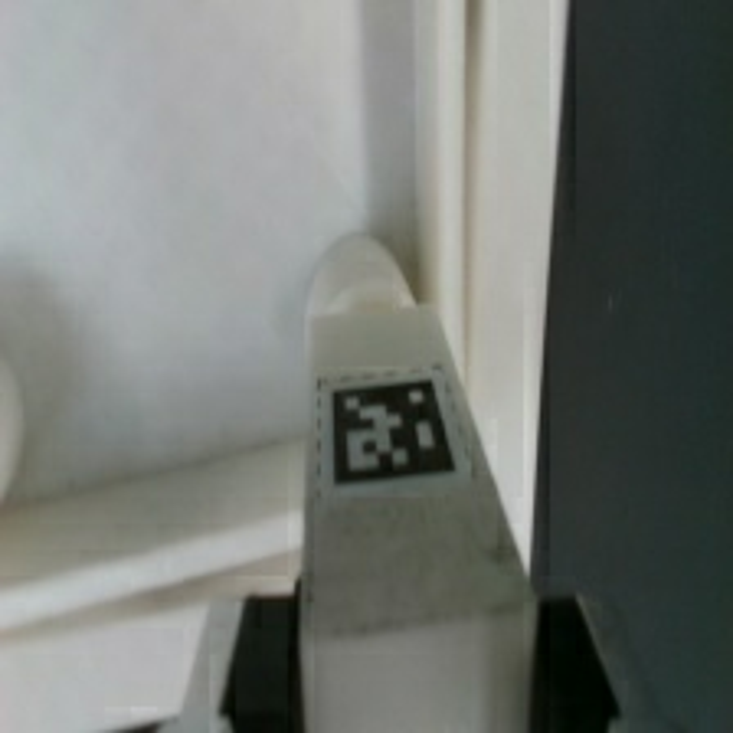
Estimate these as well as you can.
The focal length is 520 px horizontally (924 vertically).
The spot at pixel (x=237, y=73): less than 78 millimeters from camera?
no

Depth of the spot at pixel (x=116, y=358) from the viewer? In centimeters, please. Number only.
15.5

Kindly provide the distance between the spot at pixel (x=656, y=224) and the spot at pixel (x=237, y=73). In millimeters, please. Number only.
137

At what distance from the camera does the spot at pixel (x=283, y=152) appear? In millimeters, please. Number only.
150

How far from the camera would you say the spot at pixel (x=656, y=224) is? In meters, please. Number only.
0.174

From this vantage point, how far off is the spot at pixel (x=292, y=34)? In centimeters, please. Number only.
14.4

